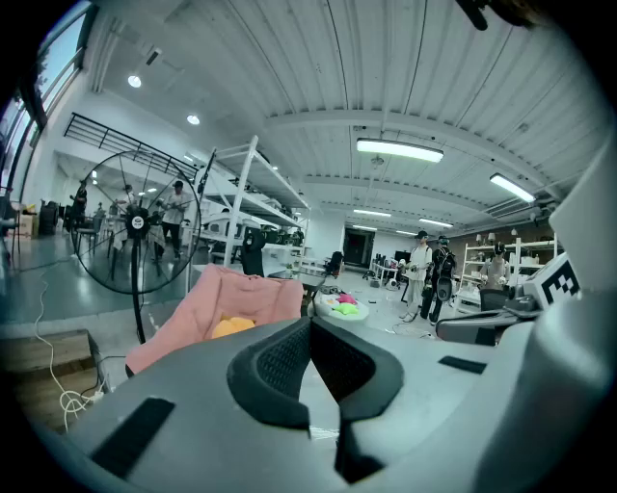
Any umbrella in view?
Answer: nope
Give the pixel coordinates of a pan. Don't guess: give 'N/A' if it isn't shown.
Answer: N/A
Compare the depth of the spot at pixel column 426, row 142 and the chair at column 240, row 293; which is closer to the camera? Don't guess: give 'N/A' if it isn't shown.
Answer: It's the chair at column 240, row 293.
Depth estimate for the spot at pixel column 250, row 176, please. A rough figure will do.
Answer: The spot at pixel column 250, row 176 sits about 6 ft away.
